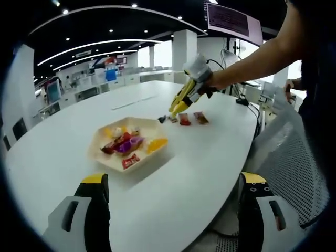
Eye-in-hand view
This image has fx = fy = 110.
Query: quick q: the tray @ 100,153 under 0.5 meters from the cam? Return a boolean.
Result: True
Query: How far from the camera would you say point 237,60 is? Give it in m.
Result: 0.84 meters
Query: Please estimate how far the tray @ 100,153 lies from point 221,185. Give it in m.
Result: 0.29 meters
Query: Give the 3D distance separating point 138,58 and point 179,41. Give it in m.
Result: 3.32 meters
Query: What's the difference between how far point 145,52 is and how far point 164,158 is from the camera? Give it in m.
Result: 5.19 meters
